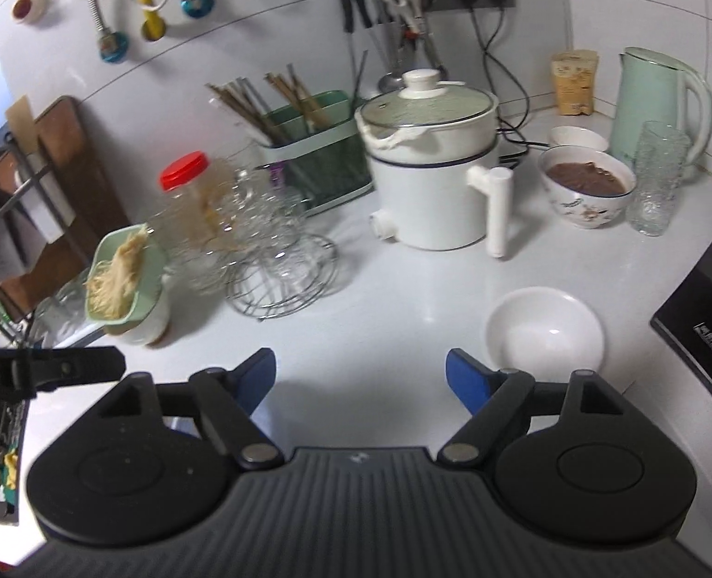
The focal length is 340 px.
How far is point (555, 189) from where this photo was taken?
0.376m

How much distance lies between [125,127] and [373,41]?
1.475 feet

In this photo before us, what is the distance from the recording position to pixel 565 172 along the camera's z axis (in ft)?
1.381

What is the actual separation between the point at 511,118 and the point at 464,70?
18.5 centimetres

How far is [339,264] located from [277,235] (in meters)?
0.121

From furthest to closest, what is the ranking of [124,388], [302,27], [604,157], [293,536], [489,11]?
[489,11] → [302,27] → [604,157] → [124,388] → [293,536]

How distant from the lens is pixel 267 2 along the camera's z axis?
0.394m

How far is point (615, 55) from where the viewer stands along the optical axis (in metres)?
0.489

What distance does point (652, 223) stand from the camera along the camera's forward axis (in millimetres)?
348

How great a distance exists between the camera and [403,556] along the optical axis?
35 millimetres

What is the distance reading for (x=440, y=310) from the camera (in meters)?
0.376

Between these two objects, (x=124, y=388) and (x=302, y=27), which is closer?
(x=124, y=388)

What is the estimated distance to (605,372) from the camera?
0.268 metres

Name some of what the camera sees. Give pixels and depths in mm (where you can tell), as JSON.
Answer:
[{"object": "black appliance", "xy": [698, 328]}, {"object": "tall glass", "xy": [659, 176]}, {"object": "small white bowl", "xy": [545, 333], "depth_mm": 309}, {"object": "white electric pot", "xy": [432, 167], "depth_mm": 342}, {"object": "green kettle", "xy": [656, 107]}]

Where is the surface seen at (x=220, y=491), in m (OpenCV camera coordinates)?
(-0.022, 0.033, 0.045)

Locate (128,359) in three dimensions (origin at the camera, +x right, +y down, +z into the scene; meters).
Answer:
(-0.346, 0.113, 0.431)

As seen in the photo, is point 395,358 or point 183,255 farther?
point 183,255

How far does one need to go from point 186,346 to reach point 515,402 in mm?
446
